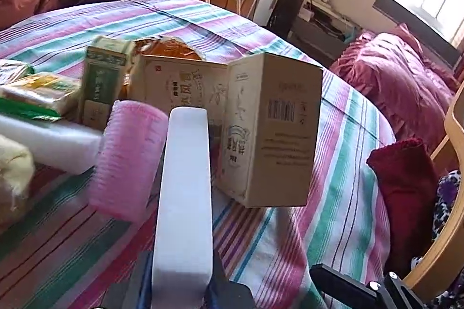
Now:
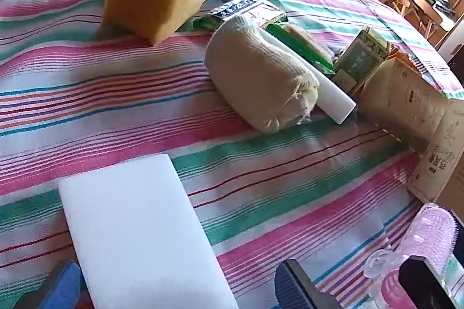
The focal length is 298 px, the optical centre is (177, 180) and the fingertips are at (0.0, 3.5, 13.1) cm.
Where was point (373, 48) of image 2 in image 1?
[108, 60]
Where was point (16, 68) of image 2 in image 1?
out of view
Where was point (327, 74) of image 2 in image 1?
[55, 121]
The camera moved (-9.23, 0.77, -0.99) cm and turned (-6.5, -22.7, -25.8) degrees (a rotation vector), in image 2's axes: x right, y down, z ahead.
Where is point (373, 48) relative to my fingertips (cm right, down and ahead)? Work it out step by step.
Same point in image 1: (108, 60)
Lens distortion: too large to triangulate
Depth by eye ≈ 19.1 cm
Right of the camera ≈ 16.4 cm
Down from the camera ≈ -11.0 cm
From the fingertips = (right, down, depth) − fingertips = (16.4, -11.0, 19.1) − (0.0, 3.5, 13.1) = (16.4, -14.5, 6.0) cm
Would the fingertips close on that exact spot? no
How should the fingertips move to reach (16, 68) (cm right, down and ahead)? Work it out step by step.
Same point in image 1: out of view, so can't triangulate
Depth by eye ≈ 18.4 cm
Right of the camera ≈ -11.8 cm
Down from the camera ≈ -8.2 cm
From the fingertips = (right, down, depth) − fingertips = (-11.8, -8.2, 18.4) − (0.0, 3.5, 13.1) = (-11.8, -11.7, 5.3) cm
Would the fingertips close on that exact spot? no
